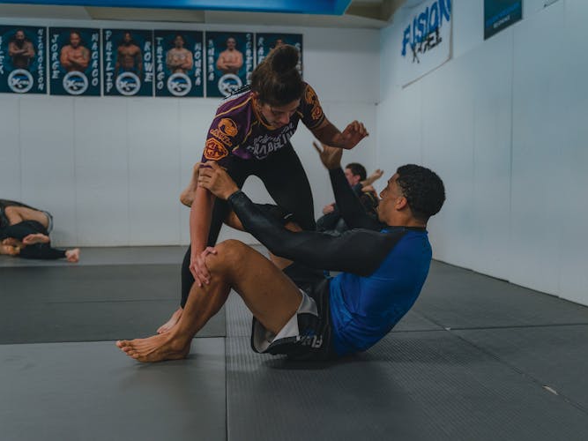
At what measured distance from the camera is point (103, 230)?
7811 millimetres

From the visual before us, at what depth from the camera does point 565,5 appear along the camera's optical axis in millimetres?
3553

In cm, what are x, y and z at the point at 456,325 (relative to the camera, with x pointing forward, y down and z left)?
(282, 60, -92)

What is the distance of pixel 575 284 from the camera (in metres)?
3.46

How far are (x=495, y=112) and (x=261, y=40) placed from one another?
4500 mm

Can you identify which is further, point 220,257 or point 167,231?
point 167,231

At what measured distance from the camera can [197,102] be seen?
782 centimetres

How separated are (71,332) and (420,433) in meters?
1.93

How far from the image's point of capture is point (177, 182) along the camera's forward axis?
7.92 m

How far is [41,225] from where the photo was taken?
20.9 ft

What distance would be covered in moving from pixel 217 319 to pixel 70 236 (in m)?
5.64

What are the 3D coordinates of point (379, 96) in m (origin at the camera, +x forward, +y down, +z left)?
(8.16, -2.04, -1.41)

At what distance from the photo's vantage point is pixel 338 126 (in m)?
8.14

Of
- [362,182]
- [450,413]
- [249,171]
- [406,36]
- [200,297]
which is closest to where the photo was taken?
[450,413]

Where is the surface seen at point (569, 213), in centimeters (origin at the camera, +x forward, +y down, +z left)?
(352, -5, -197)

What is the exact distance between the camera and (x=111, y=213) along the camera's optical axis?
782 cm

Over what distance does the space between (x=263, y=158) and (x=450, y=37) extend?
3.96 metres

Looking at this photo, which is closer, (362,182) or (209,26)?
(362,182)

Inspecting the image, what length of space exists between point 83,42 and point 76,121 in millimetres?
1184

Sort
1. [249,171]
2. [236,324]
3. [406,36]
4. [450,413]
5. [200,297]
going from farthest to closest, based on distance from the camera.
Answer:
[406,36] > [236,324] > [249,171] > [200,297] > [450,413]

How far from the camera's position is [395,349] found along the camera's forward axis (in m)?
2.35

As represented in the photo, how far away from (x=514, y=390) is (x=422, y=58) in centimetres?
517

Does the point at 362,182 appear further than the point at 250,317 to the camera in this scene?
Yes
